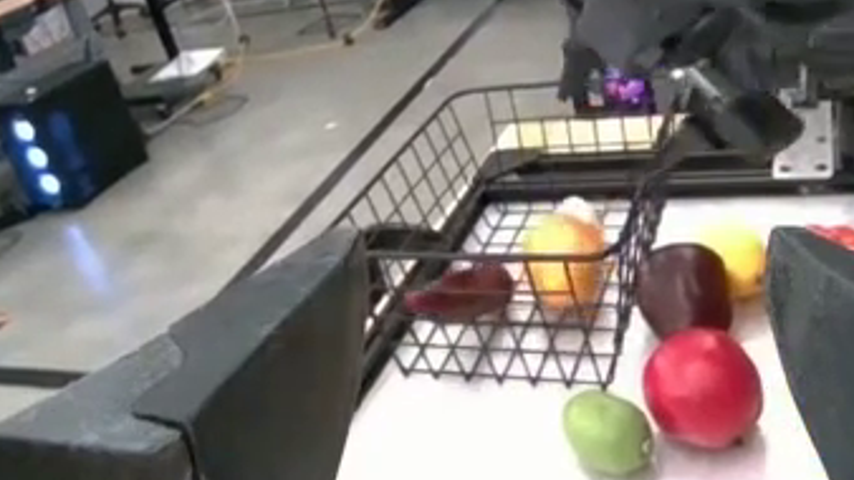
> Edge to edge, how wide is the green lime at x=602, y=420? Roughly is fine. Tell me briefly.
The span of the green lime at x=602, y=420 from edge to edge is 0.05 meters.
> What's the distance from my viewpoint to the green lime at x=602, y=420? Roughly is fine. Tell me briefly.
The camera sees the green lime at x=602, y=420 at a depth of 0.48 meters.
